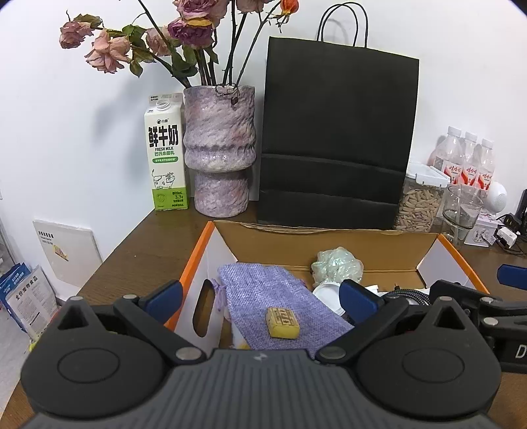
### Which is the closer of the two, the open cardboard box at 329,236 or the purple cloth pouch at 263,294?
The purple cloth pouch.

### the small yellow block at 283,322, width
25 mm.

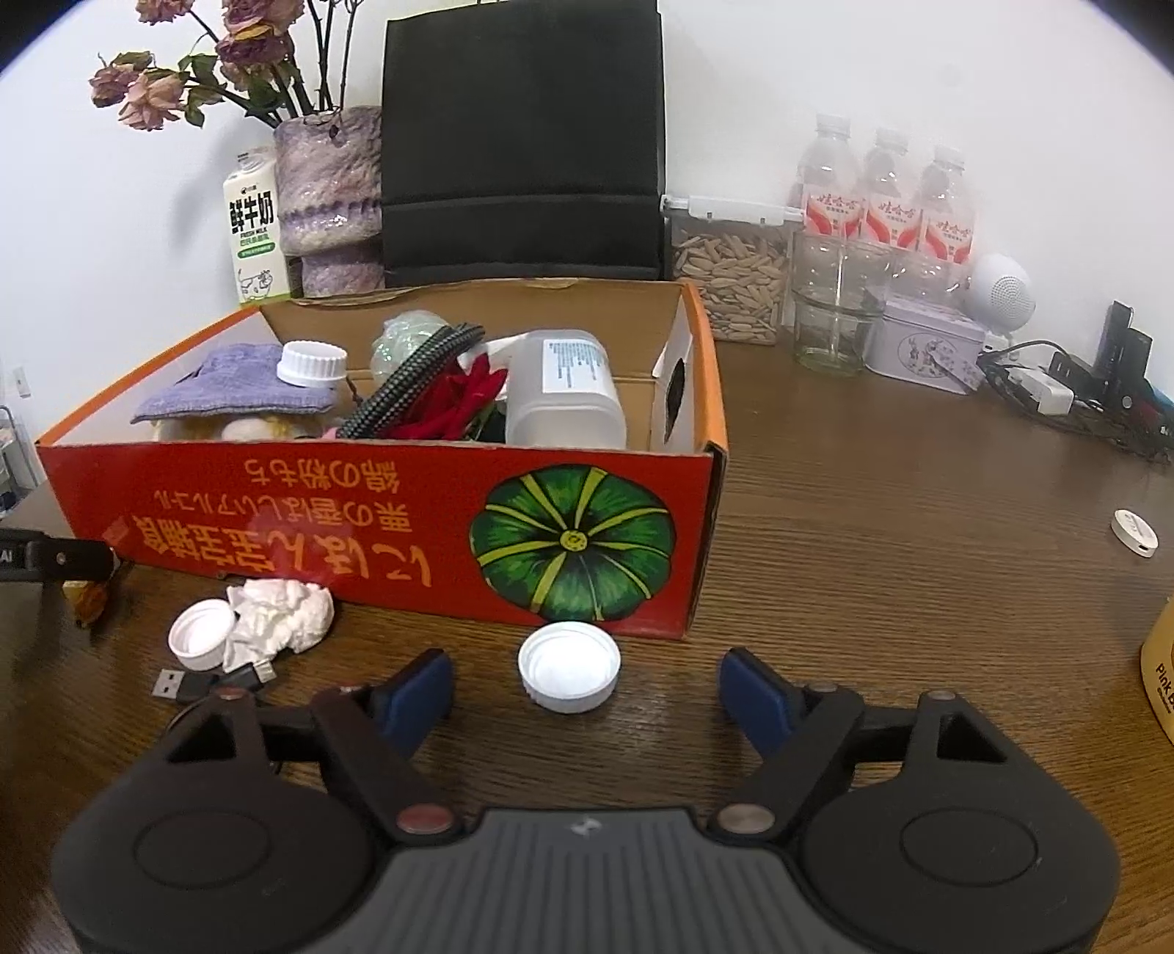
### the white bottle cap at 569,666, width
31 mm.

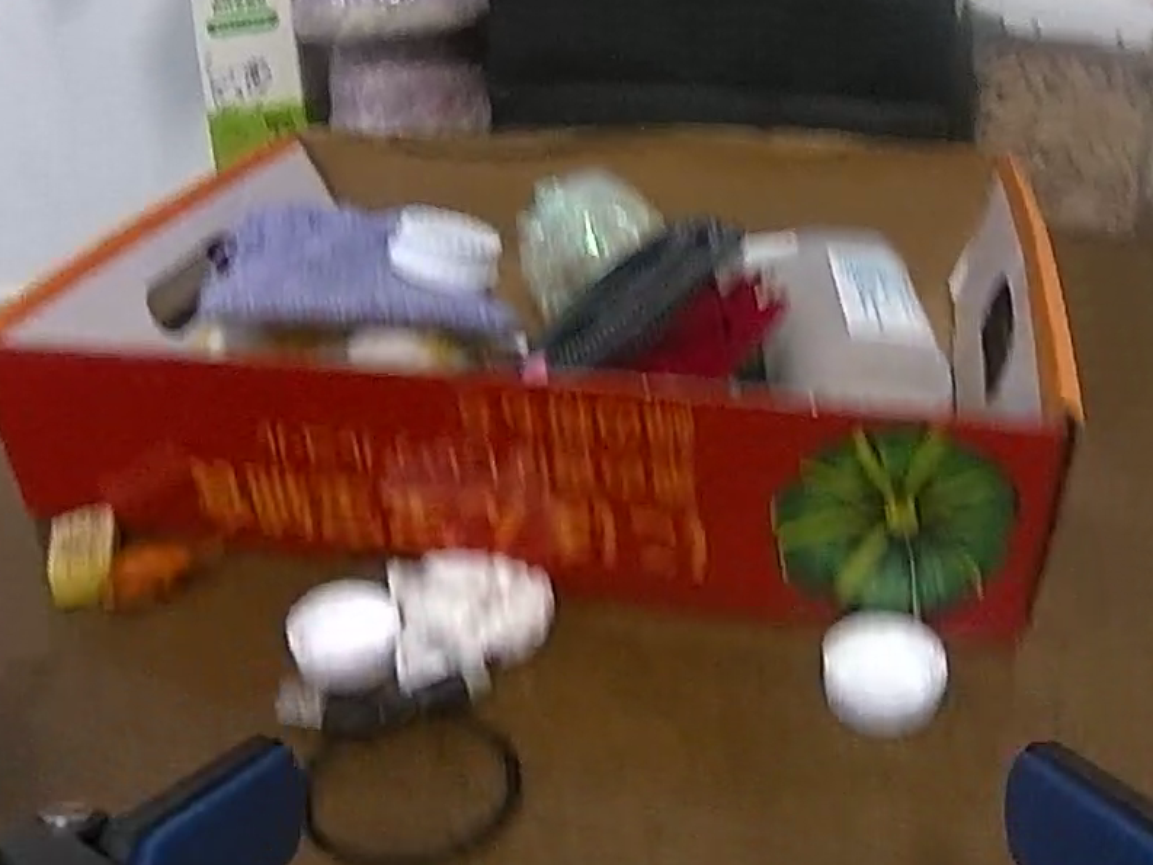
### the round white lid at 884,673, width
32 mm.

